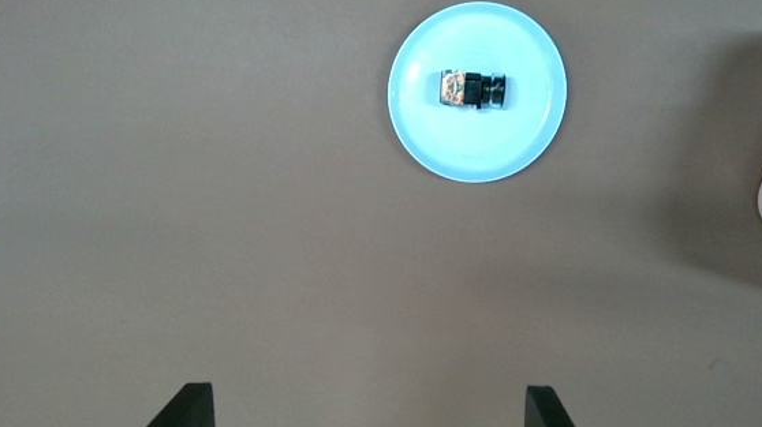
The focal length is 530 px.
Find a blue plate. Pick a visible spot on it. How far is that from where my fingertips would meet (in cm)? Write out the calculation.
Where the fingertips would meet: at (369, 414), depth: about 16.4 cm
Blue plate: at (467, 143), depth: about 57.4 cm
Ahead = object depth - fingertip depth = 57.4 - 16.4 = 41.0 cm
Right of the fingertips: about 8.0 cm
Down from the fingertips: about -13.9 cm
Straight-line distance = sqrt(ahead^2 + right^2 + down^2) = sqrt(41.0^2 + 8.0^2 + (-13.9)^2) = 44.0 cm
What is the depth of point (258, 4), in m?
0.574
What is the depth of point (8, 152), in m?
0.634
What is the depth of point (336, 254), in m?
0.621
